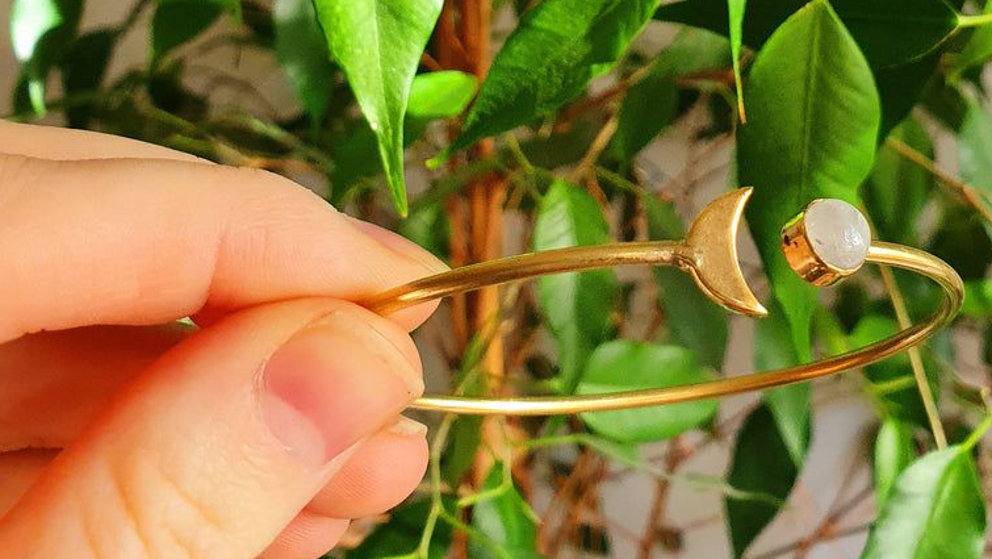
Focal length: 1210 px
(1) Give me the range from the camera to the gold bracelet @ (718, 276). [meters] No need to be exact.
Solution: 0.12 meters
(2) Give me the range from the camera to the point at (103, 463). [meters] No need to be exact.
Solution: 0.12 meters
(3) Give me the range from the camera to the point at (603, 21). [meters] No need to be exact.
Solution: 0.12 meters
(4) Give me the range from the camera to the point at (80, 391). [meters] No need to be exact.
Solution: 0.16 meters
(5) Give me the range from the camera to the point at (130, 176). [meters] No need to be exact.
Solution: 0.13 meters
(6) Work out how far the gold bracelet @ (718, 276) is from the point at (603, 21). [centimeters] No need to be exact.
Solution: 3 centimeters
